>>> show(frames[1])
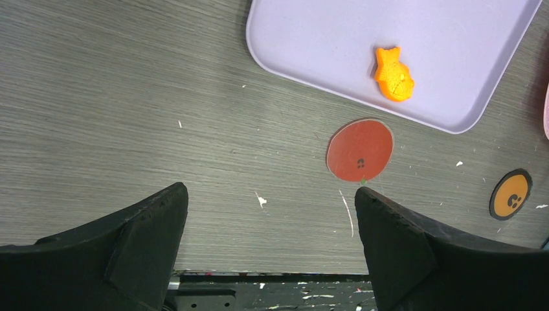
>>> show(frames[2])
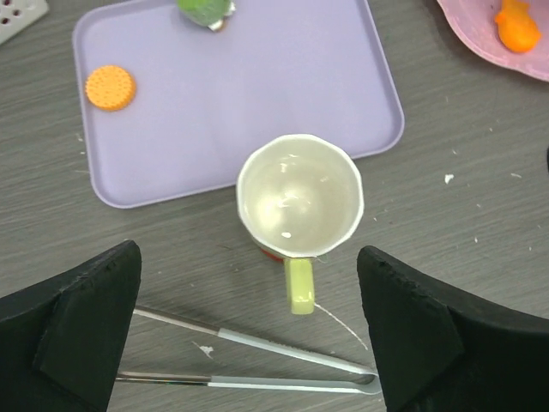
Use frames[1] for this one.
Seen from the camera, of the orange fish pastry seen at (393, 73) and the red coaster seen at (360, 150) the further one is the red coaster.
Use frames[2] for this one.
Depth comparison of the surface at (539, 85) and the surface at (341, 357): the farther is the surface at (539, 85).
